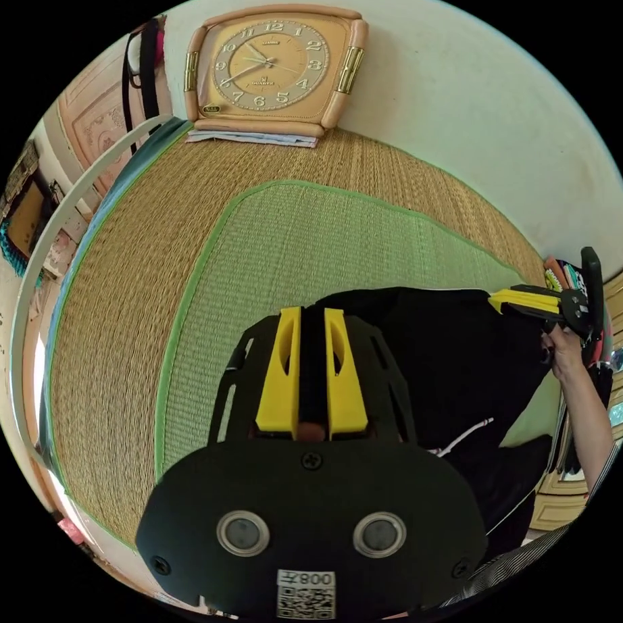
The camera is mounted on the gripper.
Of the point at <422, 305> and the point at <453, 178>, which lies nearer to the camera?
a) the point at <453, 178>
b) the point at <422, 305>
b
I want to know how far the point at <312, 153> is from the point at <186, 267>.
a) 11.4 centimeters
b) 20.2 centimeters
c) 35.7 centimeters
c
From the camera's point of view, how much farther is the point at <186, 267> than the point at <161, 338>?
a) 6.3 centimeters
b) 3.1 centimeters
b
Tell me the distance between the camera and the point at <307, 157>.
a) 33.2 centimeters
b) 86.8 centimeters
c) 20.6 centimeters
d) 53.7 centimeters
a
How far back from the lens is the point at <183, 223>?
a) 24.6 centimeters
b) 38.2 centimeters
a
the depth at the point at <312, 153>?
a) 17.7 centimeters
b) 125.4 centimeters
c) 34.0 centimeters
d) 65.3 centimeters
c
